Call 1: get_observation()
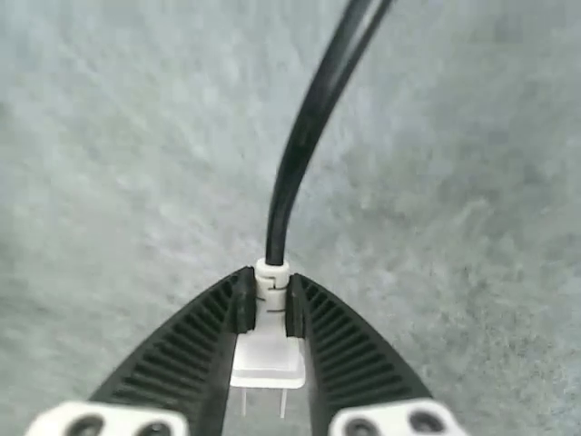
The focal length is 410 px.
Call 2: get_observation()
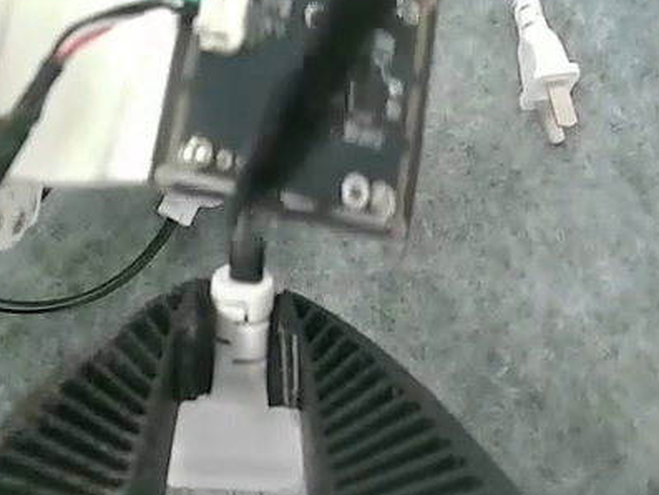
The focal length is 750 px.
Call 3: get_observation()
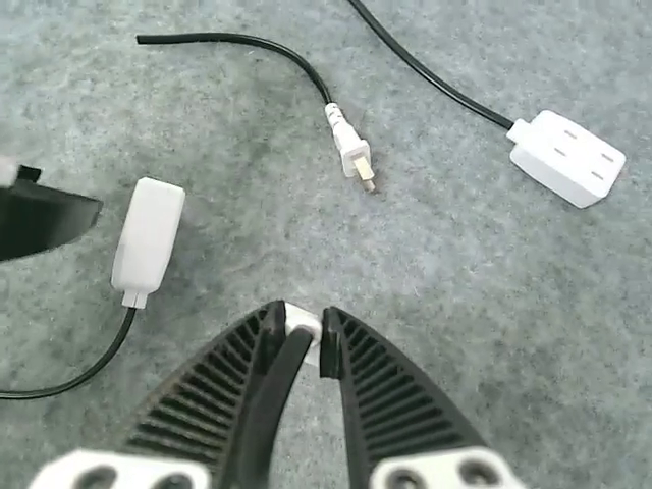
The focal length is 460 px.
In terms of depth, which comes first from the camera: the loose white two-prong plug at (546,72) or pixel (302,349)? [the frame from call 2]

I'd say pixel (302,349).

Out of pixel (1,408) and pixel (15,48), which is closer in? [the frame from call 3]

Pixel (1,408) is in front.

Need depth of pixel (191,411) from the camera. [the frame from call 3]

0.087 m or so.

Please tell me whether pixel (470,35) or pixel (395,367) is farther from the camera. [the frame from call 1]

Pixel (470,35) is deeper.

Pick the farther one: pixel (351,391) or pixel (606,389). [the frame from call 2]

Pixel (606,389) is further.

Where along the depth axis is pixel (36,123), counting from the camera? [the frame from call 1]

Depth: 0.189 m.

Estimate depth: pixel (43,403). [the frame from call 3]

Roughly 0.203 m.

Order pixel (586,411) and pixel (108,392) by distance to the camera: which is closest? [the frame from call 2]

Closer: pixel (108,392)

